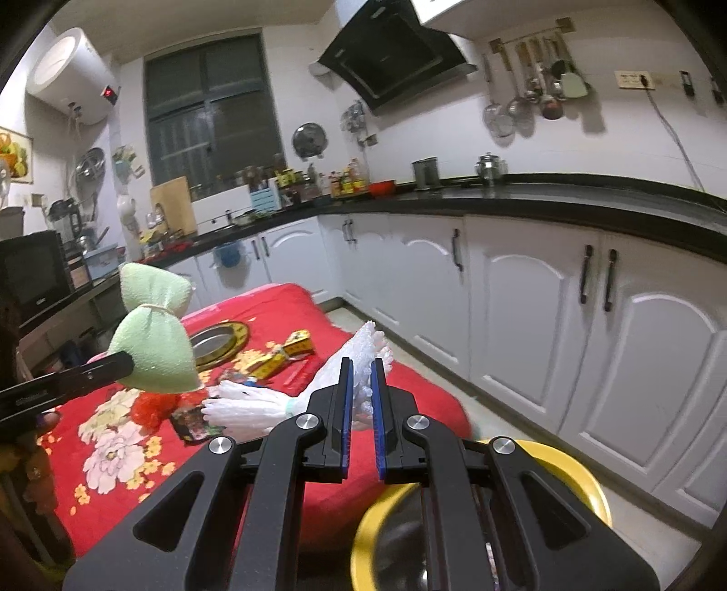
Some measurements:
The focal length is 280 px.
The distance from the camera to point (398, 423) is 0.082 meters.
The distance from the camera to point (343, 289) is 1.851 meters.
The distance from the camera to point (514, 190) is 0.684 meters.
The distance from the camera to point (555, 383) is 0.582 meters.
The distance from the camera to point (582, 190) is 0.587 meters.
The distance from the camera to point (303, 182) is 2.089 meters.
